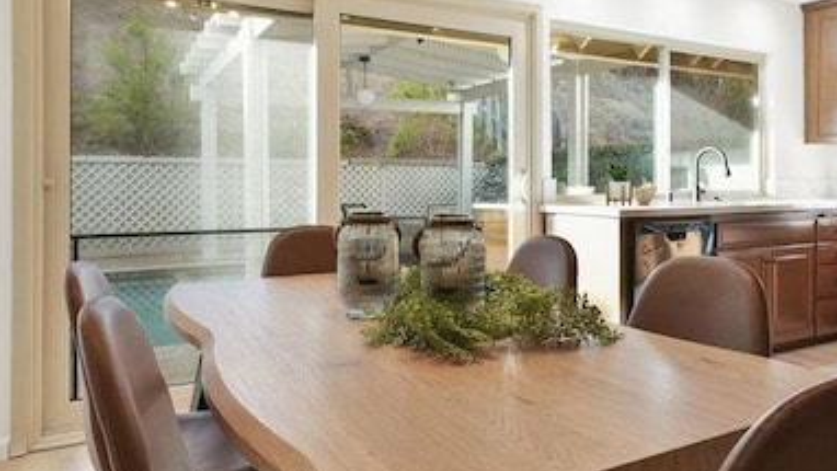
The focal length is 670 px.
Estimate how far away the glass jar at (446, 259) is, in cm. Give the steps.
Edges: (450, 214), (450, 302)
Physical size ≈ 17.4 cm
Size in the image = 302 − 214 = 88 px
Depth = focal length × physical size ÷ size in the image = 670 × 17.4 ÷ 88 = 132.5 cm
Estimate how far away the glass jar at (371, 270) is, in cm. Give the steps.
Edges: (367, 208), (367, 318)
Physical size ≈ 25.2 cm
Size in the image = 318 − 208 = 110 px
Depth = focal length × physical size ÷ size in the image = 670 × 25.2 ÷ 110 = 153.5 cm
